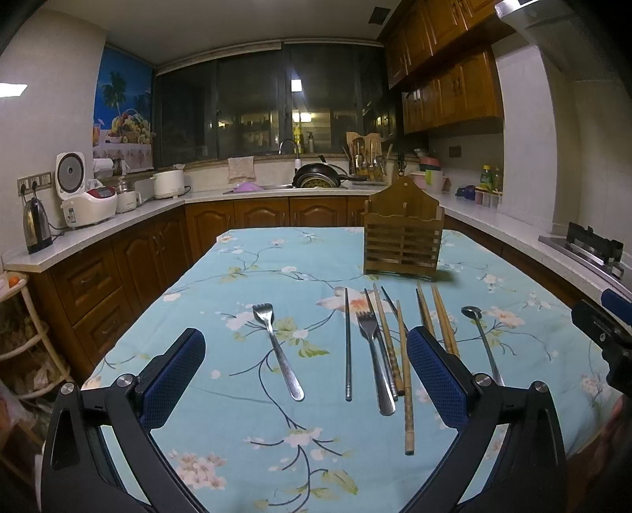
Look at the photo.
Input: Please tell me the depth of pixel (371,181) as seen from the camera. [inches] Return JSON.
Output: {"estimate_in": 69.0}
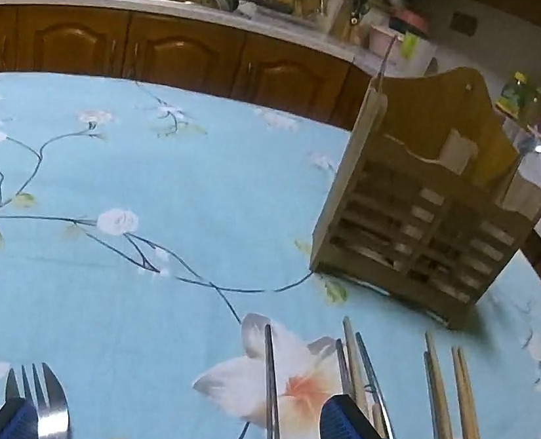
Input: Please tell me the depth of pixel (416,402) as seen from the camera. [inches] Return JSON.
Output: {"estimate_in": 9.2}
